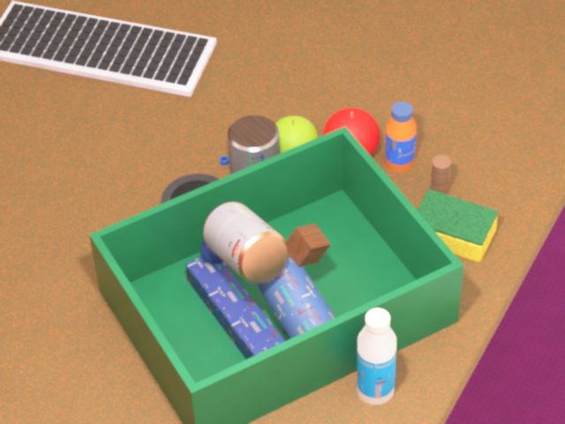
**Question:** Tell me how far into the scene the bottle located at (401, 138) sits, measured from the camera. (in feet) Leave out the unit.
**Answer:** 7.3

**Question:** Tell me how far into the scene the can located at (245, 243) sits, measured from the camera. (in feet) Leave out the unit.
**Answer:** 6.4

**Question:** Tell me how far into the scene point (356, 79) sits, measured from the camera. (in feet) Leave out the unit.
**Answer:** 7.9

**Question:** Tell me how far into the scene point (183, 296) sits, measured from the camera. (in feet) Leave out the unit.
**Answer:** 7.0

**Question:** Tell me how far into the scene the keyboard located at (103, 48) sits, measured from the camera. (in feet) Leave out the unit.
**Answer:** 8.1

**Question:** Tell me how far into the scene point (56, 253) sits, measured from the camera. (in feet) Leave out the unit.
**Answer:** 7.2

